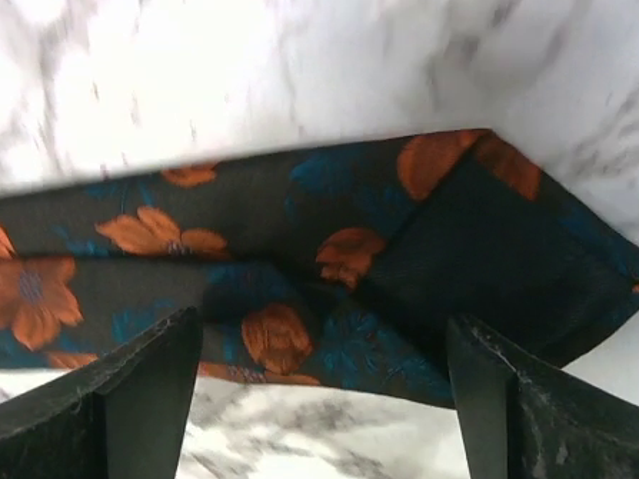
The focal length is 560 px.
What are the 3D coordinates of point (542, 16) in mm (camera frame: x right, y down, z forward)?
(42, -42, 105)

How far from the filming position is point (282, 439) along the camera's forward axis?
0.659 ft

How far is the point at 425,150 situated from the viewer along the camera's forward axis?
125 mm

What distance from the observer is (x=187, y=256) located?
0.163m

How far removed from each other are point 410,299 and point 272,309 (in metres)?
0.039

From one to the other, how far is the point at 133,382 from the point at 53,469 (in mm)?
29

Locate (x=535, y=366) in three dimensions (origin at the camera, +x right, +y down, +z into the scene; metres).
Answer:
(0.040, 0.023, 0.100)

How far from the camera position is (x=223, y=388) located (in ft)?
0.638

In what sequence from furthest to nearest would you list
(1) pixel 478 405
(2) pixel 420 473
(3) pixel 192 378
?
1. (2) pixel 420 473
2. (3) pixel 192 378
3. (1) pixel 478 405

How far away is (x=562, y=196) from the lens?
0.397 ft

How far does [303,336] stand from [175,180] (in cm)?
5.5

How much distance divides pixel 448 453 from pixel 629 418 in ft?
0.369

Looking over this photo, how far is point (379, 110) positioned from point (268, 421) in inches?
4.79

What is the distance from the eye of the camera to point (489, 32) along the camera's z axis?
11.0 cm

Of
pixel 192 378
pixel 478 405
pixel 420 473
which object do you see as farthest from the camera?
pixel 420 473

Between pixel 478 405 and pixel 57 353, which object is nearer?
pixel 478 405

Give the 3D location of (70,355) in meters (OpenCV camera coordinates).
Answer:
(-0.085, 0.040, 0.195)

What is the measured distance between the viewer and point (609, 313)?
0.129 m

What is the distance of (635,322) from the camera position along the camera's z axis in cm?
13.3

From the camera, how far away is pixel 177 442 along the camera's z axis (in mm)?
130

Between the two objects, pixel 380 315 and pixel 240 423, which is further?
pixel 240 423

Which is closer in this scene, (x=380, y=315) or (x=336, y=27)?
(x=336, y=27)

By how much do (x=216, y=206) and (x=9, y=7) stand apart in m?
0.068
